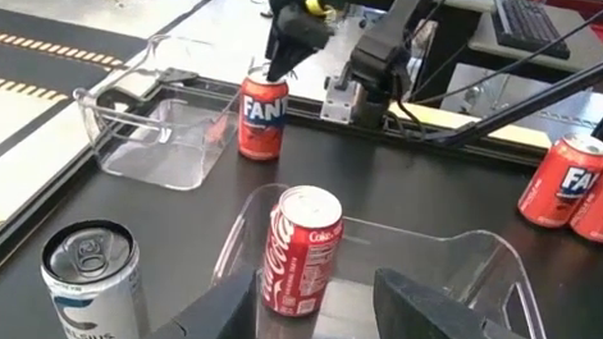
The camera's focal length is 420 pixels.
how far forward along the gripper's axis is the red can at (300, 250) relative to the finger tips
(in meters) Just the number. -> 0.224
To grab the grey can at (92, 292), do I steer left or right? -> left
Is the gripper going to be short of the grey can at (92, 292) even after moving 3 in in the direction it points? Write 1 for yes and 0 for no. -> 1
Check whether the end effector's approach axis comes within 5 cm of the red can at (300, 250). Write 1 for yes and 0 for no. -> 0
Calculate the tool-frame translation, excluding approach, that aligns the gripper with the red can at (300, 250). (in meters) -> 0.001 to the right, 0.094 down
